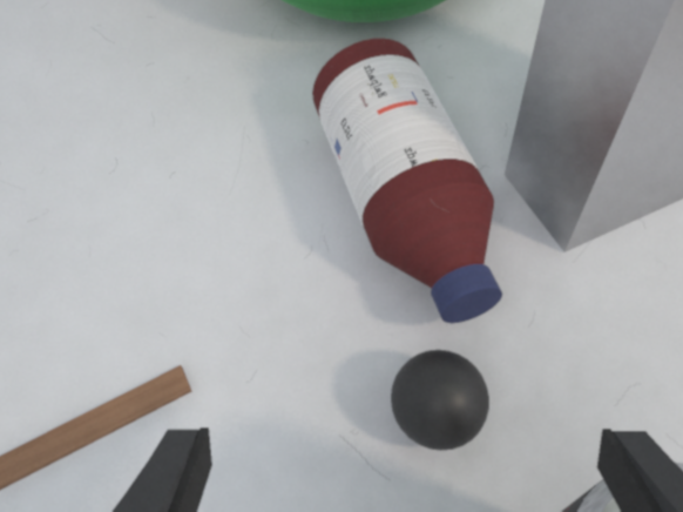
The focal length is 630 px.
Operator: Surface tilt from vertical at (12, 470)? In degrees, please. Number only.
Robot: 90
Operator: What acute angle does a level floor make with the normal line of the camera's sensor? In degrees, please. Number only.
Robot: 59
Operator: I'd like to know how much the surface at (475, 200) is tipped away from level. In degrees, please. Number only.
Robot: 49
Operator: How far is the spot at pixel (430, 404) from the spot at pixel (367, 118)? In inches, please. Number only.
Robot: 5.6
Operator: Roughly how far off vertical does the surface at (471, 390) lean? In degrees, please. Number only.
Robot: 55
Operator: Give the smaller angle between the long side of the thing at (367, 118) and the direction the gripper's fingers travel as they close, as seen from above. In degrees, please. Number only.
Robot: 72
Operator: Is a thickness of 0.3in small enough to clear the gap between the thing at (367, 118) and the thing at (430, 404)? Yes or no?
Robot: Yes
